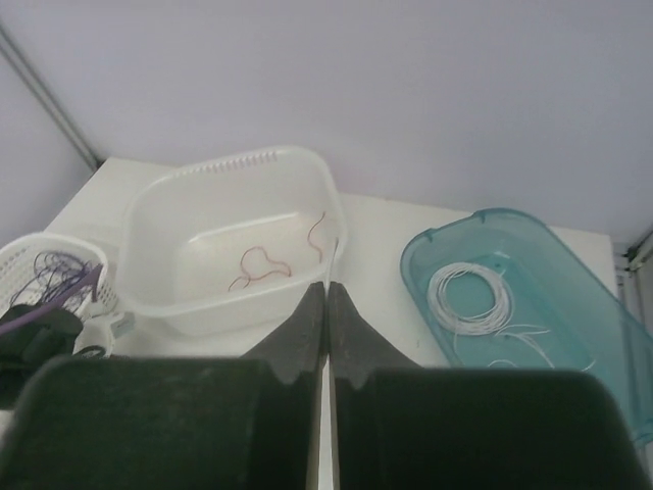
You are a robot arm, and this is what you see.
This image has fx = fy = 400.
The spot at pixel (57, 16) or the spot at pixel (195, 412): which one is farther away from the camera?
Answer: the spot at pixel (57, 16)
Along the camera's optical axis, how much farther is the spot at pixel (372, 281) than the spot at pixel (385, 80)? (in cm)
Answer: approximately 10.2 cm
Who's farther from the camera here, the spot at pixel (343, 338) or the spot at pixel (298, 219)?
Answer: the spot at pixel (298, 219)
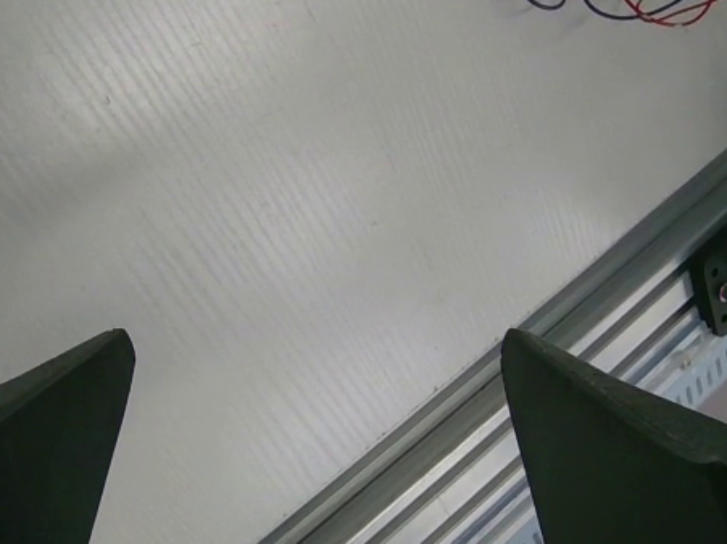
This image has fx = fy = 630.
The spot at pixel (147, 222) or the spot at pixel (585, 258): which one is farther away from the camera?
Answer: the spot at pixel (585, 258)
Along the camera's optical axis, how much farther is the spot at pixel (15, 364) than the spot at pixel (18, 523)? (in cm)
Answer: approximately 13.8 cm
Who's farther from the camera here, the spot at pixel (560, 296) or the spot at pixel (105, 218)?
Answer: the spot at pixel (560, 296)
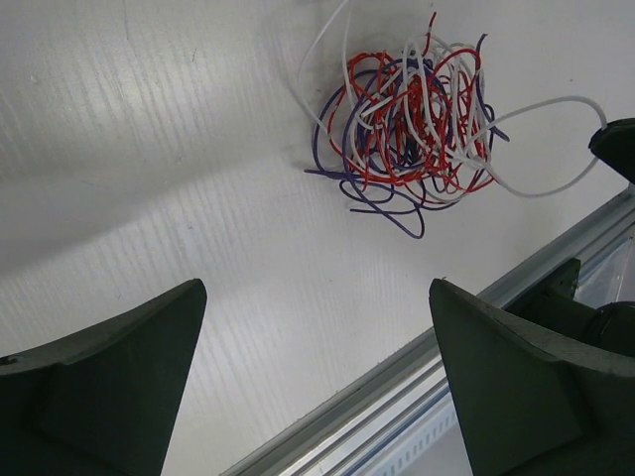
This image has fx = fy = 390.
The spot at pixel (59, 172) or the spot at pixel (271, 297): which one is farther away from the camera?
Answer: the spot at pixel (271, 297)
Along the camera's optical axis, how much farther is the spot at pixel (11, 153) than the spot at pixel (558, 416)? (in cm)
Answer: approximately 7.7 cm
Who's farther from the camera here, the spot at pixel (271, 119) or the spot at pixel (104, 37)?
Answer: the spot at pixel (271, 119)
